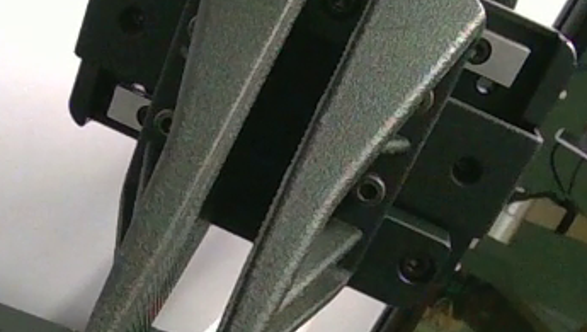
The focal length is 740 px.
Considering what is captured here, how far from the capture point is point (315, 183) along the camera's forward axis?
0.382 feet

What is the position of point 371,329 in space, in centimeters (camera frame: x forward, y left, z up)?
(83.7, -8.7, -18.5)

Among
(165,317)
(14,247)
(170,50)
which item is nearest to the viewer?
(170,50)

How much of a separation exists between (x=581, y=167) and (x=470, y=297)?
92.30 inches

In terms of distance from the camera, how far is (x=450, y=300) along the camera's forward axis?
10.097ft

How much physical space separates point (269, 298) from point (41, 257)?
687 mm

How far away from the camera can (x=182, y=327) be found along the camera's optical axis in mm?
801

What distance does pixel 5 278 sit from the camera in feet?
2.430

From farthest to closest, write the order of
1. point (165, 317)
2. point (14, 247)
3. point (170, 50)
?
point (165, 317)
point (14, 247)
point (170, 50)

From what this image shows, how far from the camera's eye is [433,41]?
0.435 feet

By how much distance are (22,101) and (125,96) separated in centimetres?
56.8

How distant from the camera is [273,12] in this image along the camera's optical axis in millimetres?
128

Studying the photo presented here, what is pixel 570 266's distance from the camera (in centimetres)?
307.7

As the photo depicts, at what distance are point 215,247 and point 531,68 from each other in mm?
635

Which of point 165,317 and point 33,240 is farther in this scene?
point 165,317

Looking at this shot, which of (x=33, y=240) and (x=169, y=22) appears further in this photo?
(x=33, y=240)

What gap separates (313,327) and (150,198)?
0.740 meters

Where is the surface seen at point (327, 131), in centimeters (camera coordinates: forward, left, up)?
(12.0, -0.5, 0.5)

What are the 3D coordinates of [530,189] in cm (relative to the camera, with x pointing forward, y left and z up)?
(79.5, -24.7, -2.6)

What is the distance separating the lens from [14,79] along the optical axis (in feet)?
2.245

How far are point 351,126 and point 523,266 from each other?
3.105 meters

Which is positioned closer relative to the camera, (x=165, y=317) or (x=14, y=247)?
(x=14, y=247)

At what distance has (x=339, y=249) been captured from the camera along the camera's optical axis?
5.75 inches
